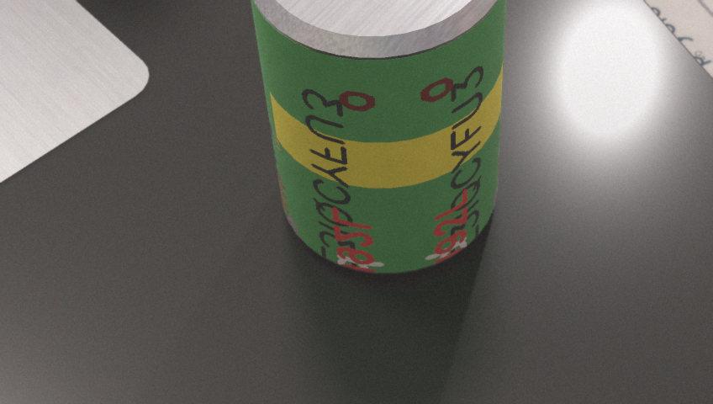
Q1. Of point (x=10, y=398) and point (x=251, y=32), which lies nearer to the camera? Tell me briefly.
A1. It's point (x=10, y=398).

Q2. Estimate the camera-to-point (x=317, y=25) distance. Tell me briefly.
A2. That's 373 mm.

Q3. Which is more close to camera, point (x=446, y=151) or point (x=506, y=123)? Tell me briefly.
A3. Should be point (x=446, y=151).

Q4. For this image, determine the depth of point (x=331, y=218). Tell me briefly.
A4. Roughly 434 mm from the viewpoint.

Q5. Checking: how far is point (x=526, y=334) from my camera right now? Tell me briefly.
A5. That's 439 mm.

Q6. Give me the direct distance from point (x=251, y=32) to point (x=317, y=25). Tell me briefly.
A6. The distance is about 158 mm.

